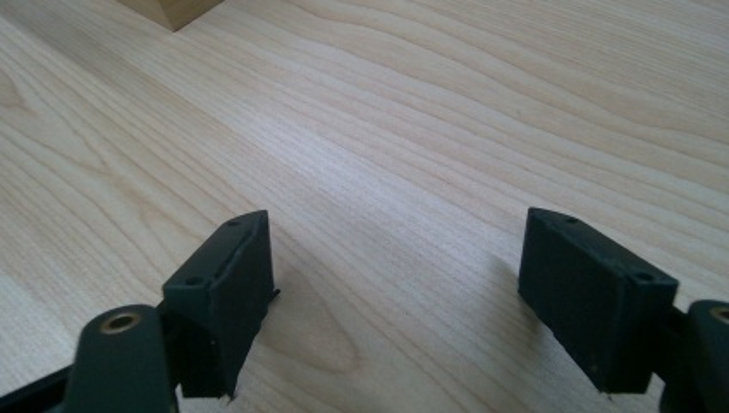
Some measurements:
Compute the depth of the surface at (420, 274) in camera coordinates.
0.107 metres
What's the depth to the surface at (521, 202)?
0.118 metres
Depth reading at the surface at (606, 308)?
0.064 metres
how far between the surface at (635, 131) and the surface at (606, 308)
0.098 metres
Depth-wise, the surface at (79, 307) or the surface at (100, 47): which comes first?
the surface at (79, 307)
